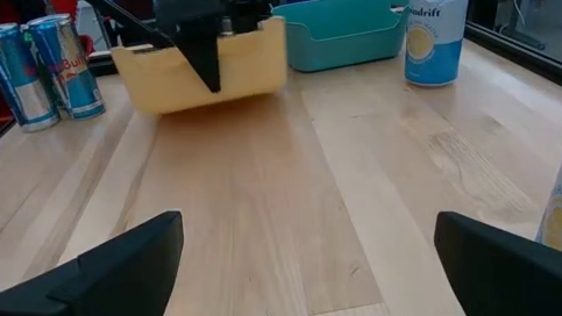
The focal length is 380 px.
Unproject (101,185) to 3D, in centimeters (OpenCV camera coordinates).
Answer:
(-18.3, 2.8, 37.9)

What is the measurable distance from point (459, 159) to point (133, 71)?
0.339m

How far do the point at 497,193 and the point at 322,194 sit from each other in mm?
142

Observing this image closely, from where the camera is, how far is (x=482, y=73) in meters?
0.505

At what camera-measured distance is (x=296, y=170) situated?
0.367 m

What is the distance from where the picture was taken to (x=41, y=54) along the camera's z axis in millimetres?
487

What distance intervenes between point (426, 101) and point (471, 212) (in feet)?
0.652

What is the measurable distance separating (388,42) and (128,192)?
16.74 inches

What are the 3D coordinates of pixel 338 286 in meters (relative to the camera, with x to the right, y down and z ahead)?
(0.038, 0.085, 0.250)

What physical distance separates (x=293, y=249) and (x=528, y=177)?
21.0 centimetres

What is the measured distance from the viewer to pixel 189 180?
37.1 cm

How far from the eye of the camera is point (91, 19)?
2778mm

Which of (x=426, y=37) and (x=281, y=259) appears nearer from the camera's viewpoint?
(x=281, y=259)

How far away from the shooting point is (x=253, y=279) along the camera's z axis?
0.859 feet

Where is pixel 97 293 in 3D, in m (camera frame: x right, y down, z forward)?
(-0.032, 0.024, 0.064)

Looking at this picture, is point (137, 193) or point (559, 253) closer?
point (559, 253)

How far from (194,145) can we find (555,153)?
1.173 ft

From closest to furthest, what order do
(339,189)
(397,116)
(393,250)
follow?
(393,250) < (339,189) < (397,116)

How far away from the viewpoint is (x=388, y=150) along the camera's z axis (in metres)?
0.379

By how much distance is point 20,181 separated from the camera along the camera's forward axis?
403 millimetres

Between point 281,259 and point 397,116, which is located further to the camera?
point 397,116

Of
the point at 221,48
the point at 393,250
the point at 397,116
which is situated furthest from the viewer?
the point at 397,116

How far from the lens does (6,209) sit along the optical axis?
36.2 centimetres
